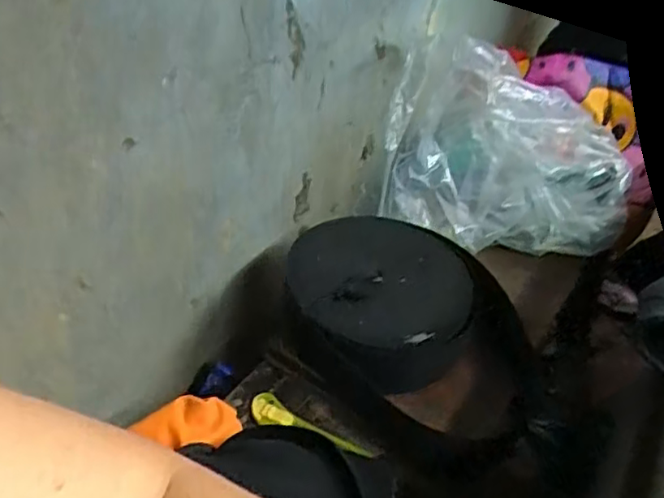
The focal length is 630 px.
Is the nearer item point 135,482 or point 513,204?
point 135,482

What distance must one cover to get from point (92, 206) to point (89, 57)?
12.4cm

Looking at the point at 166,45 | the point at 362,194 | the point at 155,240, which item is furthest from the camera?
the point at 362,194

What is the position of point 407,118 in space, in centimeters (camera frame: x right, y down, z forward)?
(9.1, -15.7, 76.4)

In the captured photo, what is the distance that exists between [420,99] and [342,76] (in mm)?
106

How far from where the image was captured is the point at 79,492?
196mm

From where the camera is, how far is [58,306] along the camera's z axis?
54.0cm

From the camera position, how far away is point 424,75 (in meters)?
0.775

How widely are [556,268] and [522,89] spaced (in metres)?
0.242

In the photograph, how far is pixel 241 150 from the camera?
69.2 centimetres

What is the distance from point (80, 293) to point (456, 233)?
47.7 cm

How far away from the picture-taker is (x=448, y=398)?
66.7 cm

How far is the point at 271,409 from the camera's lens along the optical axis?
2.125ft

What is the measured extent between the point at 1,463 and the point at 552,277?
0.742m

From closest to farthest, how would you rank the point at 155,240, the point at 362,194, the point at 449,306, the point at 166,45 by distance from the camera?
1. the point at 166,45
2. the point at 155,240
3. the point at 449,306
4. the point at 362,194

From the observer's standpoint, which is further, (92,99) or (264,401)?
(264,401)

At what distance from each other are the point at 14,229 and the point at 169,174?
0.166 metres

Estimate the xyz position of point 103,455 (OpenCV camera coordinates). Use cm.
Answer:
(-7.6, 6.9, 21.2)

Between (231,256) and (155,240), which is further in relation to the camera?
(231,256)

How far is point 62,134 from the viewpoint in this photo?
0.465m

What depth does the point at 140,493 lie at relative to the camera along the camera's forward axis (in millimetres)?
216

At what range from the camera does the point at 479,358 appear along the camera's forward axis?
26.47 inches

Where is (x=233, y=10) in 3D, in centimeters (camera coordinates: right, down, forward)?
(-9.3, -22.4, 59.6)
